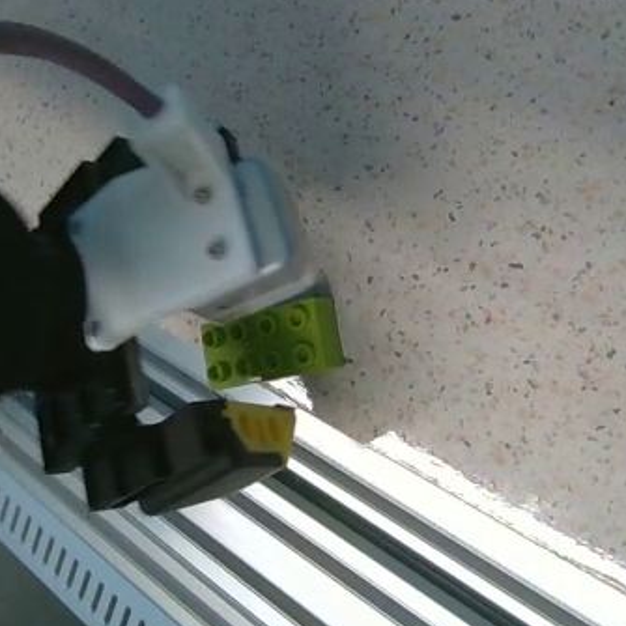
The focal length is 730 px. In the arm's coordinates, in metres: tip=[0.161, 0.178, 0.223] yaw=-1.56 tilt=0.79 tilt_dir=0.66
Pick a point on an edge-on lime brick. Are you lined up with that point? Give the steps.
Edge-on lime brick: at (290, 339)
Where the gripper would land if lowered vertically: (593, 397)
Offset right in the picture ≈ -0.120 m
Offset up in the picture ≈ 0.024 m
Picture right, in the arm's axes = (cos(yaw), sin(yaw)) = (cos(-1.56), sin(-1.56)) = (0.011, -1.000)
Picture up, in the arm's axes = (-sin(yaw), cos(yaw)) = (1.000, 0.011)
Move = offset right × picture right + offset up × picture up = -0.120 × (0.011, -1.000) + 0.024 × (1.000, 0.011) = (0.023, 0.120) m
Target = tip + move = (0.161, 0.178) + (0.023, 0.120) = (0.184, 0.298) m
Length of the move = √(0.023² + 0.120²) = 0.122 m
Lined up (within 0.02 m)? 0.122 ≥ 0.02, so no
